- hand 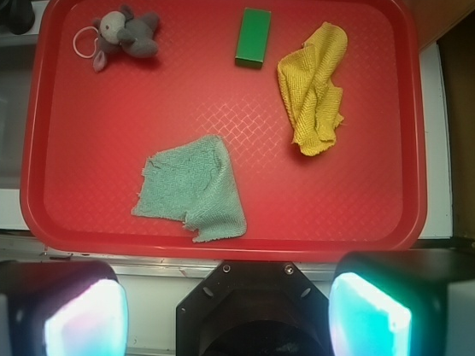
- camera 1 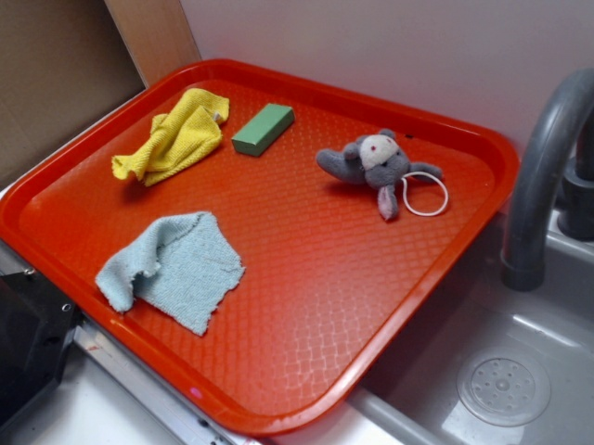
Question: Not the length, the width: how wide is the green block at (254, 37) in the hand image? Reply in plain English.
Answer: That'd be about 3.1 cm.

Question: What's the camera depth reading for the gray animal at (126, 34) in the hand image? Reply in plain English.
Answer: 26.3 cm, roughly.

